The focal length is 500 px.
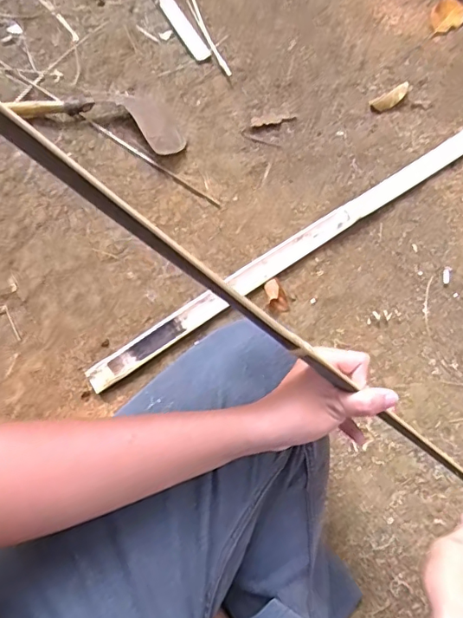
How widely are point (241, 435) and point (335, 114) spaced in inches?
29.94

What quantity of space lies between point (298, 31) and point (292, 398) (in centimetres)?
93.5

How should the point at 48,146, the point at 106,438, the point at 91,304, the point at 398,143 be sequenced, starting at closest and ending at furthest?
the point at 48,146 < the point at 106,438 < the point at 91,304 < the point at 398,143

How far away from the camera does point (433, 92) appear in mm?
1010

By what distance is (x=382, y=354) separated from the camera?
750 mm

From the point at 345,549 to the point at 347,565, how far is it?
1.8 centimetres

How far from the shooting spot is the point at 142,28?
108.8 cm

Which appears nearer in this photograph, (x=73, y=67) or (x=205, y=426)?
(x=205, y=426)

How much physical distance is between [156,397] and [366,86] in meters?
0.81

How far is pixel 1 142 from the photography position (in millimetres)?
947

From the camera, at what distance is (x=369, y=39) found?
1066 millimetres

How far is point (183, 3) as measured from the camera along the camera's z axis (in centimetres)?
112.1

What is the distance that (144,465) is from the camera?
1.313ft

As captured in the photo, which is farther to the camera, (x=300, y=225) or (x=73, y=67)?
(x=73, y=67)

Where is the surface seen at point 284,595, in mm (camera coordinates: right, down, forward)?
(55, 297, 500)

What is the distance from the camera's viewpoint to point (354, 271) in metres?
0.82

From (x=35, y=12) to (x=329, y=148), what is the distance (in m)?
0.71

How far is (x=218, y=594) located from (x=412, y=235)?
25.47 inches

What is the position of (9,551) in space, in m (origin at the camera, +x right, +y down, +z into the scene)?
(-0.198, 0.216, 0.440)

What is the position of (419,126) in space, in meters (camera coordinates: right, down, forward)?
(0.357, -0.343, 0.971)

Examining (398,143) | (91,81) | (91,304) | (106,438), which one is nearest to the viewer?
(106,438)

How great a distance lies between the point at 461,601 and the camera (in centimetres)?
36.7

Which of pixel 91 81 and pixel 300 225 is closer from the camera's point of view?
pixel 300 225
